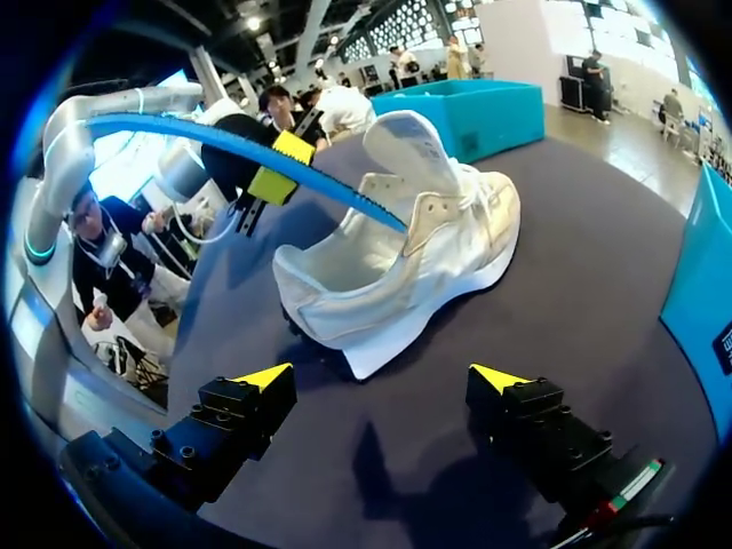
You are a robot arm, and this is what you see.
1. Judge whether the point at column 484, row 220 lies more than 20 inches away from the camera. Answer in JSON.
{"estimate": false}
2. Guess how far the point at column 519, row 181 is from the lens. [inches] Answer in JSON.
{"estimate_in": 12.9}
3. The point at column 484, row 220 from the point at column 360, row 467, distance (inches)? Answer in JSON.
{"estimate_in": 9.4}
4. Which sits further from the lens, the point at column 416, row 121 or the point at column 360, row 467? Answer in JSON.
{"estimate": "point at column 360, row 467"}
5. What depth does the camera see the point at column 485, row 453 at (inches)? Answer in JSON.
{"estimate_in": 5.2}
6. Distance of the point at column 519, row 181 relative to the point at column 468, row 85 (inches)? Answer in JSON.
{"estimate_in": 18.1}
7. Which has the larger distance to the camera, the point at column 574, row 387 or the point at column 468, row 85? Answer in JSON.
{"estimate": "point at column 468, row 85"}
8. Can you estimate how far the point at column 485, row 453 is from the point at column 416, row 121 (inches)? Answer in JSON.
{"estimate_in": 9.4}
